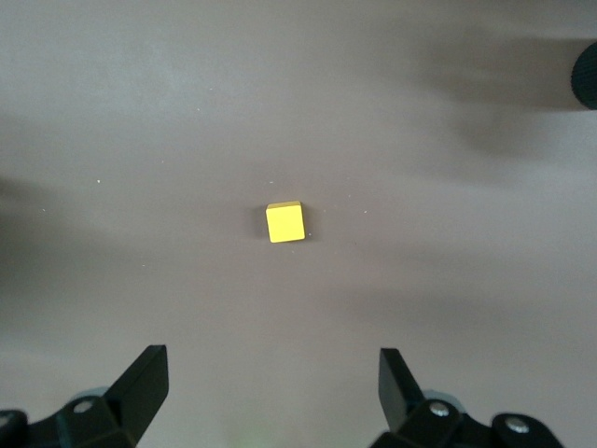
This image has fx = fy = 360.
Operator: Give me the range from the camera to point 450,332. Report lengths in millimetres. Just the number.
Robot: 600
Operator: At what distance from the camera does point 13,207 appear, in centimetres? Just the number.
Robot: 55.9
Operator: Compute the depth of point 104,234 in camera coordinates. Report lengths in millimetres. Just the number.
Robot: 568
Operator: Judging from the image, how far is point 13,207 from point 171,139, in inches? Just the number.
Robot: 10.9
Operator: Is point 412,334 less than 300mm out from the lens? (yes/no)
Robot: No.
